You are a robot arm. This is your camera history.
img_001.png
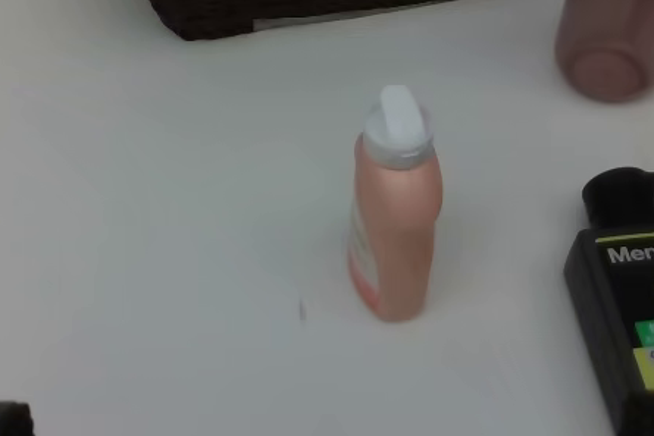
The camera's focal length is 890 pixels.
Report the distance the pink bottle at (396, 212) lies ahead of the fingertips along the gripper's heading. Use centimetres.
22 cm.

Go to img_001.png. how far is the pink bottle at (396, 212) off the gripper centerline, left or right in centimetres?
4 cm to the right.

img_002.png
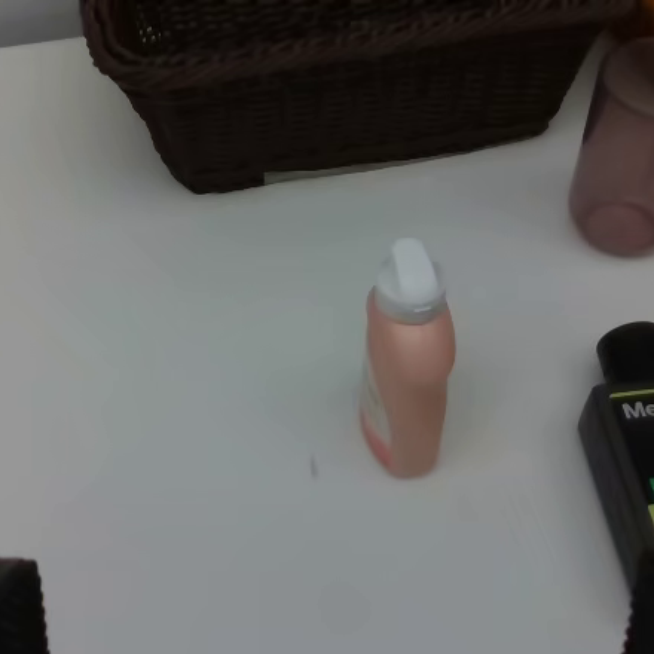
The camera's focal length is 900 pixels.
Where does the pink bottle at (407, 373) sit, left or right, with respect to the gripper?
Right.

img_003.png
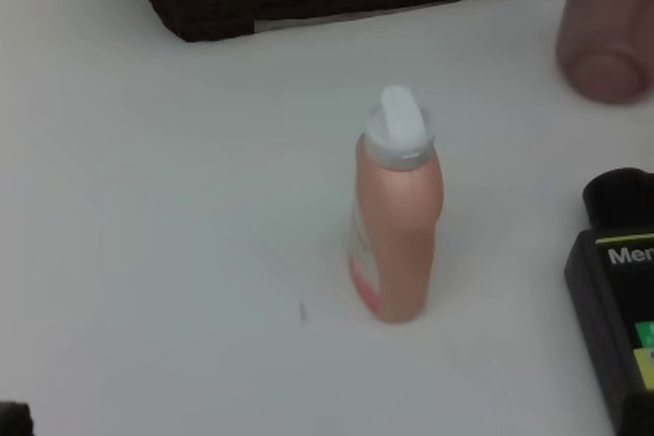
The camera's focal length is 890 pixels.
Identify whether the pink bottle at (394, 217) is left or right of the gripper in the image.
Right.

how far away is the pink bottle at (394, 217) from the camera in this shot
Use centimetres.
36 cm.

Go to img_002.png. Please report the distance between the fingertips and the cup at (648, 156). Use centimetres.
37 cm.

